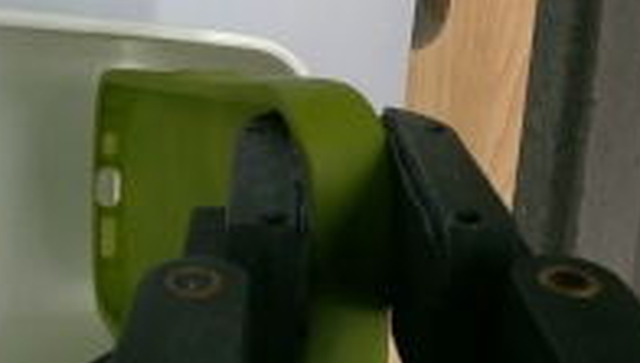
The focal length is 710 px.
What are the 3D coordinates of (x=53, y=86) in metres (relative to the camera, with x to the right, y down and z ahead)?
(-0.086, -0.031, 0.223)

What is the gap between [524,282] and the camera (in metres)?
0.073

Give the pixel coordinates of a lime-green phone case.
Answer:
[191,142]

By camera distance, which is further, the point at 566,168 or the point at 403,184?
the point at 566,168

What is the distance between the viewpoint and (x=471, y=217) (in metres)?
0.081

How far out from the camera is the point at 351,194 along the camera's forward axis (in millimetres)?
93

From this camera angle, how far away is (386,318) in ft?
0.316

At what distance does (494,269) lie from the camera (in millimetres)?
79

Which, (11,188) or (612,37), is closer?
(11,188)

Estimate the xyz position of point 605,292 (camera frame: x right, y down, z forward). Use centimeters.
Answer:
(2.8, 1.1, 7.3)

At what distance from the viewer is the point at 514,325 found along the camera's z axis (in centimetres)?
7.3

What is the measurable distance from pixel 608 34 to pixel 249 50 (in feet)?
4.373

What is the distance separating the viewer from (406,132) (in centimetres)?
9.9

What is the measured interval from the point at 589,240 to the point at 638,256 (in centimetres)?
16.7

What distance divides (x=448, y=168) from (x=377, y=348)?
1.02 inches

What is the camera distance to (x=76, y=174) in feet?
0.763

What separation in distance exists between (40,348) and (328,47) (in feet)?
0.499

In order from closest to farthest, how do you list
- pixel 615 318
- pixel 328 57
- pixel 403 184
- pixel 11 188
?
pixel 615 318 < pixel 403 184 < pixel 11 188 < pixel 328 57
